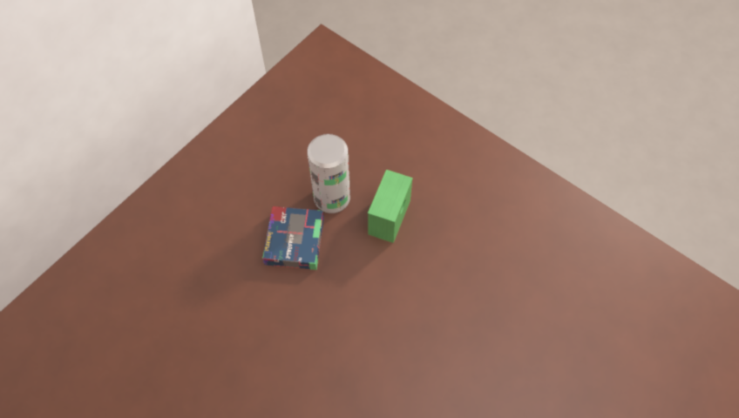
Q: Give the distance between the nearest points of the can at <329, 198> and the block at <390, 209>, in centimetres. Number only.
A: 4.4
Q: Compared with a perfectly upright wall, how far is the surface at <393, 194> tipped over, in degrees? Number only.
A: 90
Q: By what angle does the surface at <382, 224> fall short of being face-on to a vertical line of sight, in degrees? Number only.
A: 90
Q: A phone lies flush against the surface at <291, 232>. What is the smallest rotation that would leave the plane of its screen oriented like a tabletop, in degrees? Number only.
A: 0
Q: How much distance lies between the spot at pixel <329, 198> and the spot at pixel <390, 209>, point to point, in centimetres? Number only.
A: 9.0
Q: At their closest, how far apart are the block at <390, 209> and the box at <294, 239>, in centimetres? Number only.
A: 6.6
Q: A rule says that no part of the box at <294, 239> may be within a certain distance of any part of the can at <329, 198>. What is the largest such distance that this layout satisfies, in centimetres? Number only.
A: 0.7
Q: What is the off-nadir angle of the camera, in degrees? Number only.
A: 28
